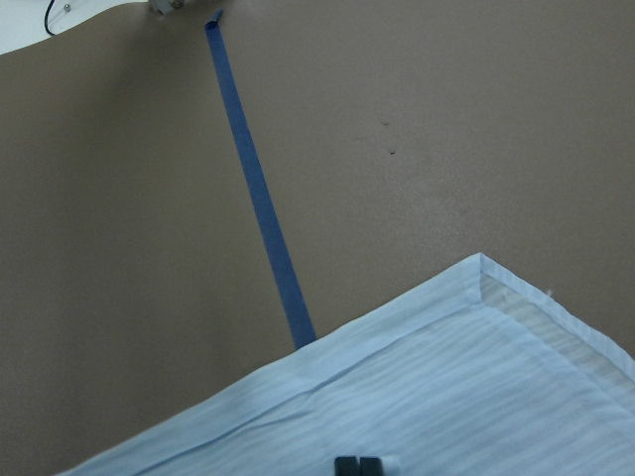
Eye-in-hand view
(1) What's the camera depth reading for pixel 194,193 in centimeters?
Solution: 25.3
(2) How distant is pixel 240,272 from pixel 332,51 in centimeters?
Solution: 16.1
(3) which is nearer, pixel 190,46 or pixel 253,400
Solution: pixel 253,400
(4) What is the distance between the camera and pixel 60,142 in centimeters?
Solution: 29.3
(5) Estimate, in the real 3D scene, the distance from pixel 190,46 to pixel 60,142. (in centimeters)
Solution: 10.9
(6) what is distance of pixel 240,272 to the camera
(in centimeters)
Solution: 22.4
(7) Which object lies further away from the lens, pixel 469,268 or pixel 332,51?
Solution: pixel 332,51
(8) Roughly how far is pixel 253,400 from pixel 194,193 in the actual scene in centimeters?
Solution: 11.8
